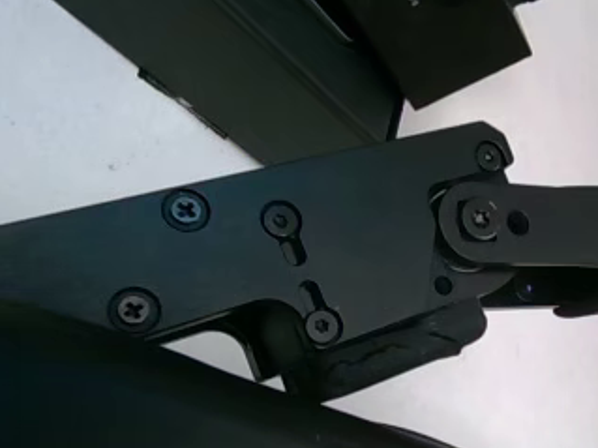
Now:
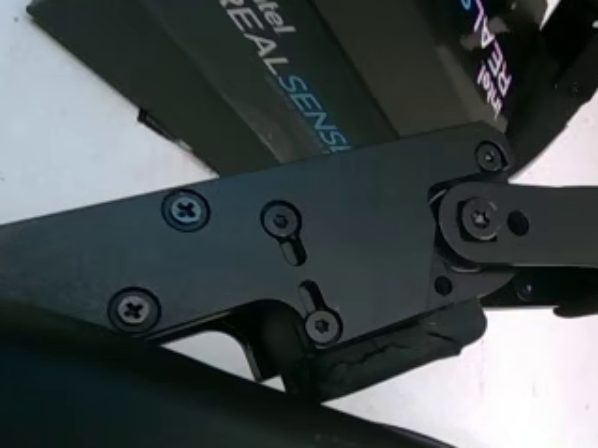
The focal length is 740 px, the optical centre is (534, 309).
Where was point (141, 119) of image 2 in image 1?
[141, 76]
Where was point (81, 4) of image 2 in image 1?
out of view
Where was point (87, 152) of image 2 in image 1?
[89, 105]
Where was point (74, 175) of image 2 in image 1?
[77, 125]
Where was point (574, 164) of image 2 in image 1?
[571, 140]
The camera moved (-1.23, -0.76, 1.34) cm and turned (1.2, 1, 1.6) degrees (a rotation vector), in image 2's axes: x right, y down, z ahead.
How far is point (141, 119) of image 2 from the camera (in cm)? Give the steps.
In image 1: (141, 76)
Lens distortion: small
Without the rotation = (141, 76) rotated by (-1.2, -1, -1.6) degrees = (121, 102)
Shift in x = 121 − 141 = -20 px
Pixels from centre = 121 − 534 = -413 px
Depth = (focal length × move right − pixels from centre × move ahead) / shift = (740 × (-1.23) − (-413) × 1.34) / (-20) = (-910.2 − (-553.42)) / (-20) = -356.78 / (-20) = 17.8 cm
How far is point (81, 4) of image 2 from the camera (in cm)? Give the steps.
In image 1: out of view, so can't triangulate
Depth ≈ 14.7 cm
